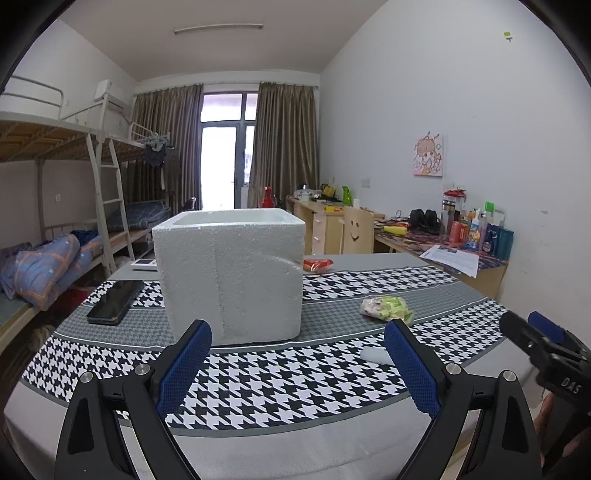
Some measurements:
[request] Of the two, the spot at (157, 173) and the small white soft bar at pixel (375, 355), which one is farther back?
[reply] Probably the spot at (157, 173).
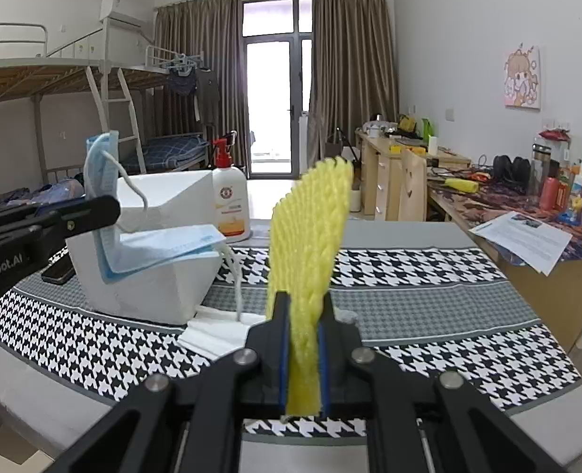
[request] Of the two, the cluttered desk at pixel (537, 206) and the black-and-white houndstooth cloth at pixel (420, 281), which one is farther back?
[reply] Probably the cluttered desk.
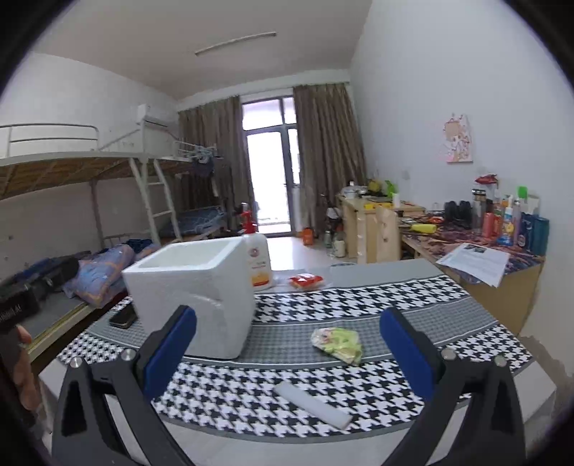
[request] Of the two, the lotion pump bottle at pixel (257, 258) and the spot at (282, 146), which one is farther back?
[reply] Probably the spot at (282, 146).
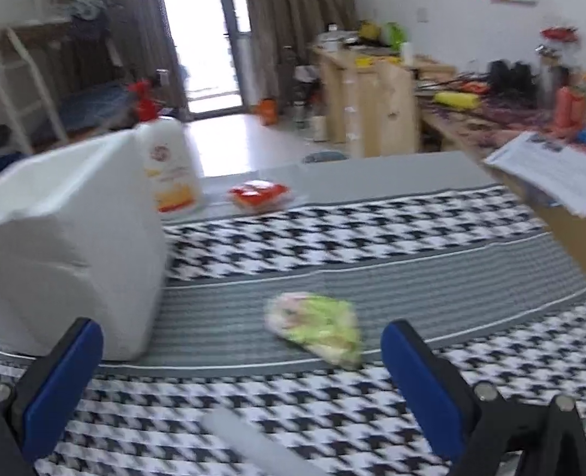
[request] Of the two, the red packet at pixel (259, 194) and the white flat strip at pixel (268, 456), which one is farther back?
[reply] Probably the red packet.
